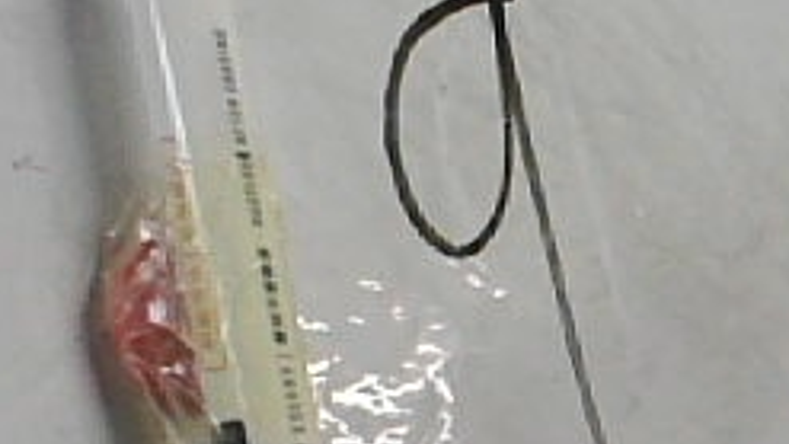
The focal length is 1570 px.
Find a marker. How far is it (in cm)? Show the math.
Pixel: (231, 253)
Endpoints: (186, 334), (296, 314)
Apparent size = sqrt((296 - 186)**2 + (334 - 314)**2) = 112 px
Real size ~ 1.6 cm
Distance from the camera = focal length * real size / apparent size = 1570 * 1.6 / 112 = 22.4 cm
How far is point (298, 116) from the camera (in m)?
0.27
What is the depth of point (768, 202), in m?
0.37
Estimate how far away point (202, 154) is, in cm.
22.8
